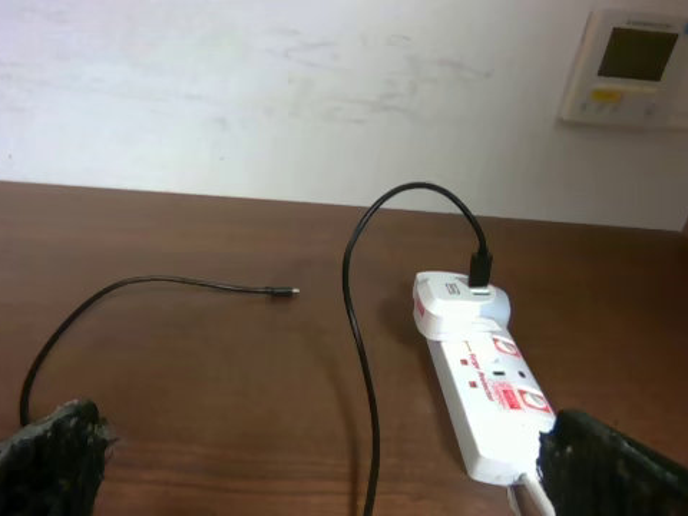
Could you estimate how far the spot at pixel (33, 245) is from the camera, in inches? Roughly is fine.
It's about 18in away.

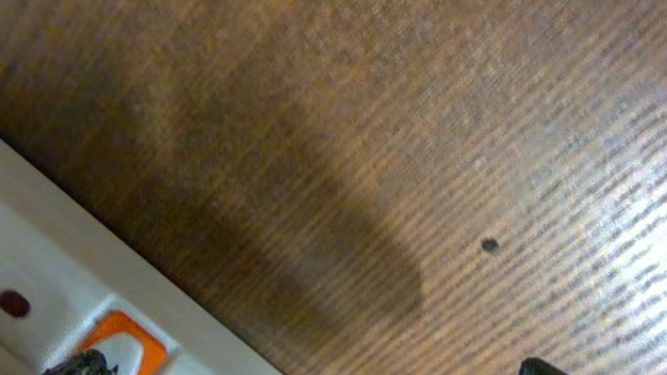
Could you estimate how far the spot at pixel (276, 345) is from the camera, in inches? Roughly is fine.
It's about 5in away.

